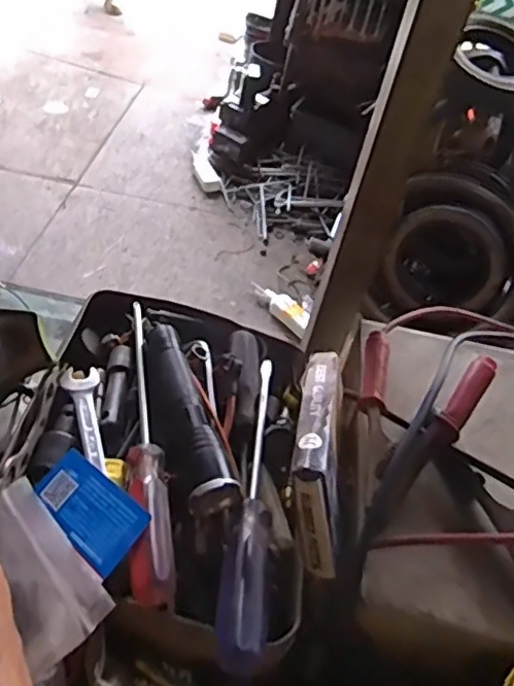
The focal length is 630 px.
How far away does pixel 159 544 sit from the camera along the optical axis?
375 millimetres

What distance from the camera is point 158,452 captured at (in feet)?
1.38

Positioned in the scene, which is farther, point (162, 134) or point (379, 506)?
point (162, 134)

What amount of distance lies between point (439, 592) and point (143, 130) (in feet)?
8.72

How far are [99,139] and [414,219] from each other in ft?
4.58

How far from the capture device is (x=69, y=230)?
7.407 ft

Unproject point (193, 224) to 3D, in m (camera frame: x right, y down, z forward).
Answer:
(-0.251, -0.470, 2.408)

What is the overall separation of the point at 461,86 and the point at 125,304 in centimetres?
217.3

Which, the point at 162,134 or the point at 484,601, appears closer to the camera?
the point at 484,601

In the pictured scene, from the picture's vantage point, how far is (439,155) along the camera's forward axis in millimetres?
2413

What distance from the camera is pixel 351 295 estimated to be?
1.822 feet

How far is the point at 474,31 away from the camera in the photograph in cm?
232.9

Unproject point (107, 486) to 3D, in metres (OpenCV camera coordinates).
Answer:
(-0.095, 0.088, 0.405)

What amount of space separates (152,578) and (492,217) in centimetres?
203.3

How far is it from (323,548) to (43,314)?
1.105ft

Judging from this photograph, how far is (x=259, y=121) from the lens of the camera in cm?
268.0

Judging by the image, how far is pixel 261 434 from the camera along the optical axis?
1.547 feet

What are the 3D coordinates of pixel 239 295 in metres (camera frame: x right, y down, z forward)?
(-0.066, -0.176, 2.211)

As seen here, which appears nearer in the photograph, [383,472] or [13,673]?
[13,673]

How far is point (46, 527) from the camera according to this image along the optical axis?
34.3 centimetres

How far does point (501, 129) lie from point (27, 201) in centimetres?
180.9

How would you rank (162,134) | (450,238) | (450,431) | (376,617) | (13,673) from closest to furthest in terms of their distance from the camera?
(13,673)
(376,617)
(450,431)
(450,238)
(162,134)

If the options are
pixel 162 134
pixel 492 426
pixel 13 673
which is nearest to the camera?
pixel 13 673
